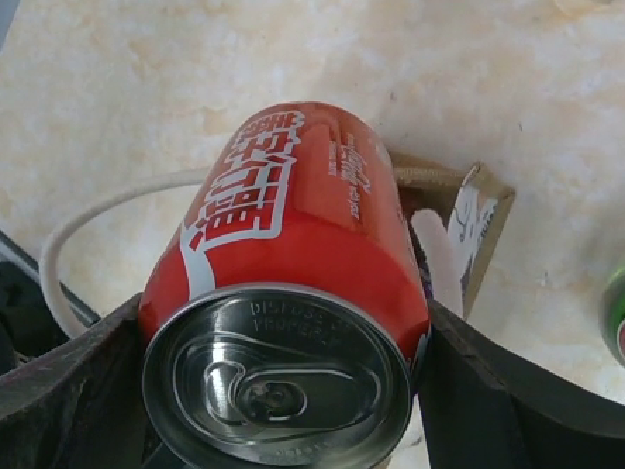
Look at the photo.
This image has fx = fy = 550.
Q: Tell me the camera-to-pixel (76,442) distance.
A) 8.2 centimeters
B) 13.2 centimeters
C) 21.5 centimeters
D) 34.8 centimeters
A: A
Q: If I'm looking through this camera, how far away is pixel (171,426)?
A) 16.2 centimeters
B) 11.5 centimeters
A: B
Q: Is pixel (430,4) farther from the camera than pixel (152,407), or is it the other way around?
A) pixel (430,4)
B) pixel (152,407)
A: A
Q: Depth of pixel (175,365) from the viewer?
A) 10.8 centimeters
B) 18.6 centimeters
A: A
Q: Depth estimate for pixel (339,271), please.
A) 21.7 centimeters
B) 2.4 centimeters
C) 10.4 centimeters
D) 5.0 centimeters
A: C
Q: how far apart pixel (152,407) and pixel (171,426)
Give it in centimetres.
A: 0.5 centimeters
